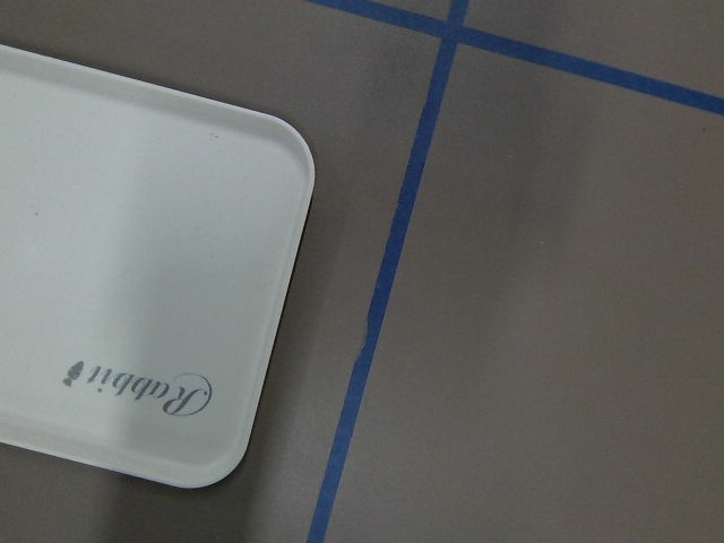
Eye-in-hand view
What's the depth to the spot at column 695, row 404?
32.3 centimetres
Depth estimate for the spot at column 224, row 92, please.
31.2 centimetres
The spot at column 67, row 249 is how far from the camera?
31.1 centimetres
